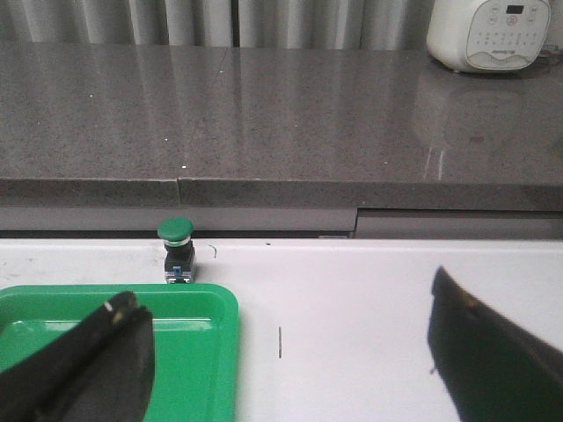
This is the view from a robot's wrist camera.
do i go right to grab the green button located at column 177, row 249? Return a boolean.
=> False
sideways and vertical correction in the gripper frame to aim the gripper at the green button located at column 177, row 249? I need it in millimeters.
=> 116 to the left and 144 down
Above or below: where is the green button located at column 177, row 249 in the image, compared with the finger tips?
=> Above
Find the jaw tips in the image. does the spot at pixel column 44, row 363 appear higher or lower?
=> Lower
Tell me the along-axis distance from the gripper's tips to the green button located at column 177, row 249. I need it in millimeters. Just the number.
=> 326
